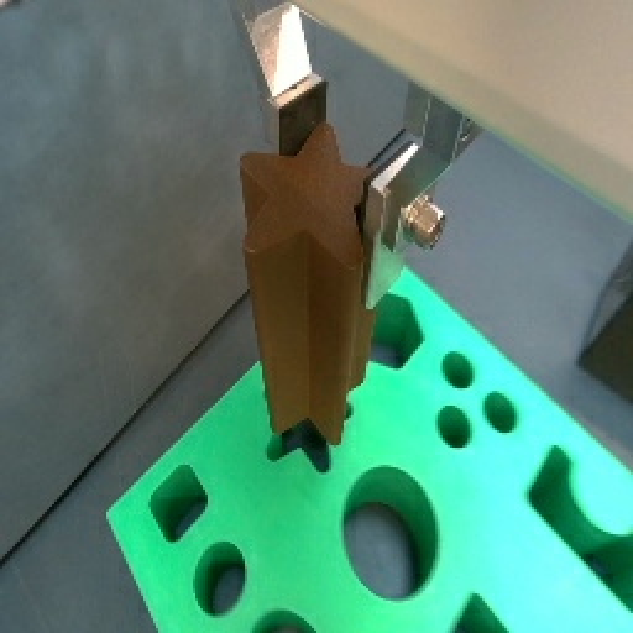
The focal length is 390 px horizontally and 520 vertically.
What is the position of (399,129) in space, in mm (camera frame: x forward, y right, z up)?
(452, 106, 167)

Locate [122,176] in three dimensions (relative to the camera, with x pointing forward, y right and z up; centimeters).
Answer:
(28.3, -13.7, 7.9)

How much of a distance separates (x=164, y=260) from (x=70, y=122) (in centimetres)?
9.3

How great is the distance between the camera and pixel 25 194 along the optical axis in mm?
249

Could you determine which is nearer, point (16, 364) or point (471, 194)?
point (16, 364)

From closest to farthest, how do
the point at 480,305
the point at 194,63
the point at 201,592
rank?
the point at 201,592 < the point at 194,63 < the point at 480,305

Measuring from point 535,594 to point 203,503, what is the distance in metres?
0.197

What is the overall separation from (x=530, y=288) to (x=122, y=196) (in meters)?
0.354

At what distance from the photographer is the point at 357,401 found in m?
0.246

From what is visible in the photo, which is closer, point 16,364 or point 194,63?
point 16,364

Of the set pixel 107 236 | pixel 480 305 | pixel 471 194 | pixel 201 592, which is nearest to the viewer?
pixel 201 592

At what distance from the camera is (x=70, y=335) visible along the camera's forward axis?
26.4 cm

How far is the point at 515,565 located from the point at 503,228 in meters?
0.269

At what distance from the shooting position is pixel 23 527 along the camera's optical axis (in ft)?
0.816

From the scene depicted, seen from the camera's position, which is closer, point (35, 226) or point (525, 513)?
point (525, 513)

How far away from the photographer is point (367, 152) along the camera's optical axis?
0.421 m

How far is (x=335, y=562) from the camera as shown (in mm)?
203

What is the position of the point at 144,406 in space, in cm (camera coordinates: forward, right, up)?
(29.8, -12.7, -5.1)

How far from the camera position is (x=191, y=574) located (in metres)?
0.200

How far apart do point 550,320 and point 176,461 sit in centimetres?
31.8

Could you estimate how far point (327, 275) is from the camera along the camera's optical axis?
0.122 meters

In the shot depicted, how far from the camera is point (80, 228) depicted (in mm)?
267

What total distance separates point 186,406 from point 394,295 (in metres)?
0.170
